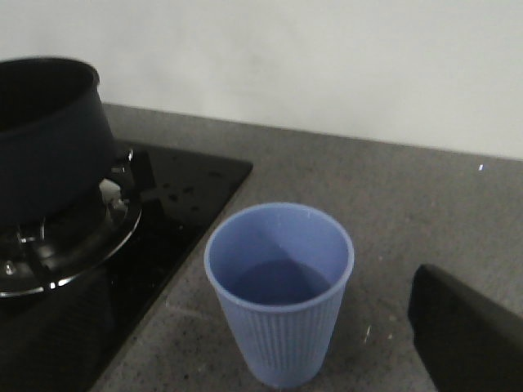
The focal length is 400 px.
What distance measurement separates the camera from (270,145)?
1.649 ft

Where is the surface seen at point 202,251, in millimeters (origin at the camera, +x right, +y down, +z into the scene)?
(-57, 59, 368)

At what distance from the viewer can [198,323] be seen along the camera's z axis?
12.10 inches

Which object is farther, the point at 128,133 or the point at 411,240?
the point at 128,133

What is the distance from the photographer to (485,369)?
0.270 ft

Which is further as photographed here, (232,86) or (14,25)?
(14,25)

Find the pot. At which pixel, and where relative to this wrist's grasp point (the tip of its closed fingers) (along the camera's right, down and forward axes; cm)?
[49, 139], offset (-15.5, -6.6, 17.2)

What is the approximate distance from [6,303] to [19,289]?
14 mm

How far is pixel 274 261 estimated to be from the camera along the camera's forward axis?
0.886ft

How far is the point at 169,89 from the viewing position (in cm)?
57.2

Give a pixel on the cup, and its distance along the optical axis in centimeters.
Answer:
(282, 344), 21.3 centimeters

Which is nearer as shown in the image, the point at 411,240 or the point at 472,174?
the point at 411,240

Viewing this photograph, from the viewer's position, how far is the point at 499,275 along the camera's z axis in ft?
1.078

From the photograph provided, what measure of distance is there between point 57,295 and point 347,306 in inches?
9.99

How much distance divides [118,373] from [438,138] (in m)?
0.411

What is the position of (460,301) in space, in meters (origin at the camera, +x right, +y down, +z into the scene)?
(0.044, 0.026, 0.091)

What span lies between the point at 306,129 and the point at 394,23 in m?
0.166

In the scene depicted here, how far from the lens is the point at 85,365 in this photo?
3.90 inches

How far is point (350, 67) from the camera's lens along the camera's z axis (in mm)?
463
